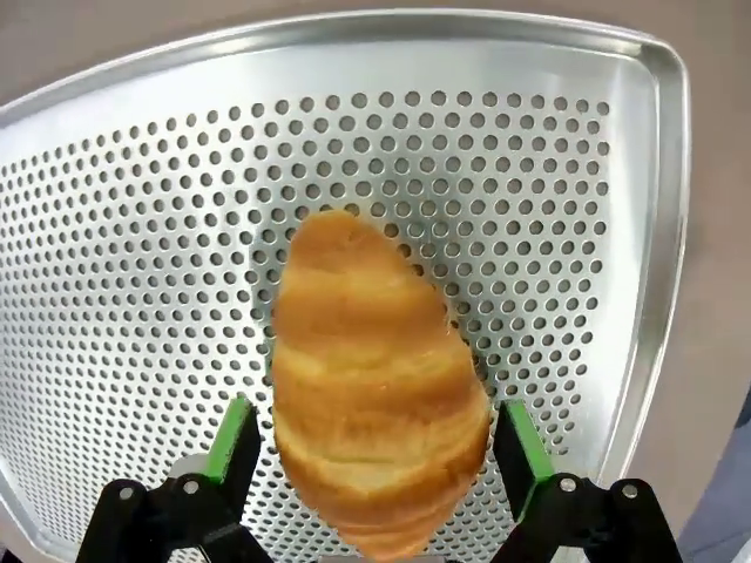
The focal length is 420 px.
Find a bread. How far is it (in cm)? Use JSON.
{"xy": [376, 388], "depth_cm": 10.8}
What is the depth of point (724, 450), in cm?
17.0
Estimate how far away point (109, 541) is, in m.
0.065
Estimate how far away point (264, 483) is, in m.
0.177
